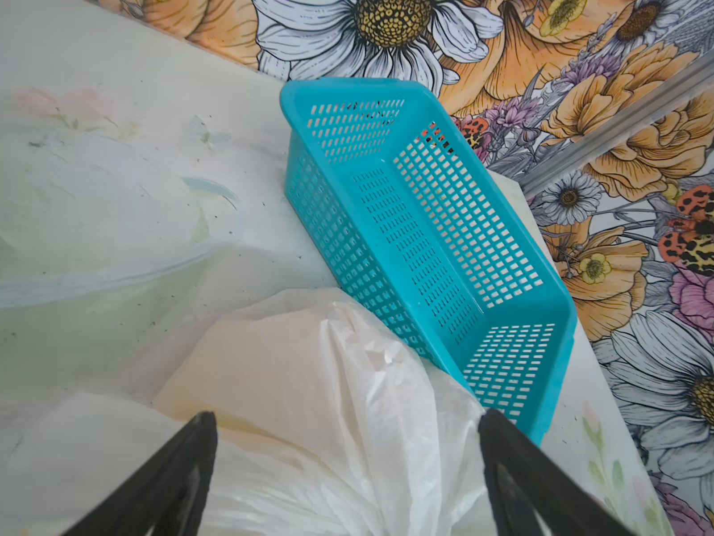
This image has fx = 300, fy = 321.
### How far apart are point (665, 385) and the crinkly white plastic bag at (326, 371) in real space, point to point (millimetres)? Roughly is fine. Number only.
752

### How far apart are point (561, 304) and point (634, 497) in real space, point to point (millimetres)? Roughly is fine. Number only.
354

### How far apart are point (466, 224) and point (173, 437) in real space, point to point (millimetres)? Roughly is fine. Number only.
417

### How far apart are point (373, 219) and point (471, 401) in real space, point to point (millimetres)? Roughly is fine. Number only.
254

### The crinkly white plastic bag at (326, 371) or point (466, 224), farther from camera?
point (466, 224)

